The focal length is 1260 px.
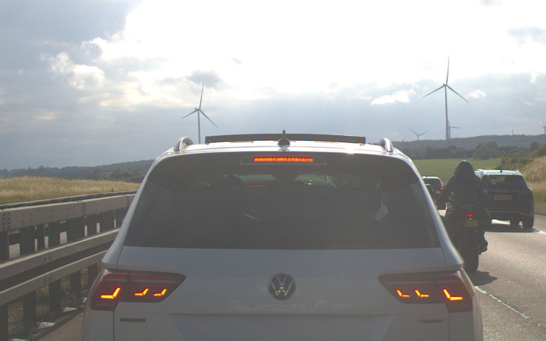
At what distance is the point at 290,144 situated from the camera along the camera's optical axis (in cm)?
665

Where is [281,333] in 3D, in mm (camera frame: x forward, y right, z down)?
(5024, 32, 646)

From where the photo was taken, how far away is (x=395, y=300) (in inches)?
197

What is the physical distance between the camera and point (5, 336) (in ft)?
38.3

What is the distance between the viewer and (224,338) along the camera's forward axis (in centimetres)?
503

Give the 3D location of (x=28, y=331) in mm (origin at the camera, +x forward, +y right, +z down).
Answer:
(12690, -2451, 1605)

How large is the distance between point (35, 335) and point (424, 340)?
25.8 ft

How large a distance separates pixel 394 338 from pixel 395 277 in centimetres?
25

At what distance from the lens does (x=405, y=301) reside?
5020 millimetres

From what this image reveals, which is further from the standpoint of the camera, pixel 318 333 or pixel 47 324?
pixel 47 324

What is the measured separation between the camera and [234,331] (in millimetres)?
5096

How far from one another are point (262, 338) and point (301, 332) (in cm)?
18

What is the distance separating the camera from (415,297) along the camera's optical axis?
16.7 feet

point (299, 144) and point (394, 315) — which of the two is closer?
point (394, 315)

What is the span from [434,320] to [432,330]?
1.5 inches

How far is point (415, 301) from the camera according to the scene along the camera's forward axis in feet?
16.6

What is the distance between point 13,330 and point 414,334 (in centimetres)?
730

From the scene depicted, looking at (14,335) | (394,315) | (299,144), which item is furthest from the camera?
(14,335)

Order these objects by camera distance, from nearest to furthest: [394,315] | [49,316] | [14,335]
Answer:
1. [394,315]
2. [14,335]
3. [49,316]

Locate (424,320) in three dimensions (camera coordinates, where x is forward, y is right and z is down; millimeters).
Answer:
(5021, 608, 597)

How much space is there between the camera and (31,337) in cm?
1234

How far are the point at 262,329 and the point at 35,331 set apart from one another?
7.59m
